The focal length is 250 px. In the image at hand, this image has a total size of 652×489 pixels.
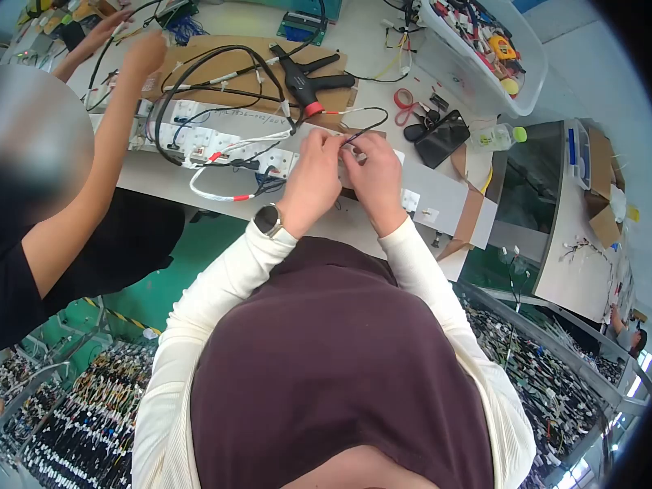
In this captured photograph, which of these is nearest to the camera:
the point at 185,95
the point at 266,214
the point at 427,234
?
the point at 266,214

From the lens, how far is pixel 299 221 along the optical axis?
1.005 feet

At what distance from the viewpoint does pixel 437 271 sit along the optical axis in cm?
36.9

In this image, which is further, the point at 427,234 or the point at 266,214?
the point at 427,234

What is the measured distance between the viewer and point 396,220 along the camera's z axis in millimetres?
340

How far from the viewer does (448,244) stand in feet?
1.651

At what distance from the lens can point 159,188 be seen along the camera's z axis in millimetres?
461

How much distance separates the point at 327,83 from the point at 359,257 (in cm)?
35.9

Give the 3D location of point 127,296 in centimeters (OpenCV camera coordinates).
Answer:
(-136.1, 36.0, 130.6)

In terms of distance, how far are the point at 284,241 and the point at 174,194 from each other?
34.3cm

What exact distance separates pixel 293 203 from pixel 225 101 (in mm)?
317

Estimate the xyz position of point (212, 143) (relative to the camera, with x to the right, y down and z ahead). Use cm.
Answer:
(-18.1, -16.8, 35.4)

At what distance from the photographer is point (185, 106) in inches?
12.76

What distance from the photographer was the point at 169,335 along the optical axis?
0.268 m

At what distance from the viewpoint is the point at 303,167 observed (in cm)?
30.9

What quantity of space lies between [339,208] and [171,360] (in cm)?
40.3

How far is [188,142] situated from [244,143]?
10.9cm

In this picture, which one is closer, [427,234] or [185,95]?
[185,95]

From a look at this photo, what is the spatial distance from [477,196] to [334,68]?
0.409 metres

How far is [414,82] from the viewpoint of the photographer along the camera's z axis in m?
0.478

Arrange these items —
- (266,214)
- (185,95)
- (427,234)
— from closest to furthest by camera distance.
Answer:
(266,214) < (185,95) < (427,234)

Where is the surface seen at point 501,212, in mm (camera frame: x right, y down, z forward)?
(1334, -242, 1529)
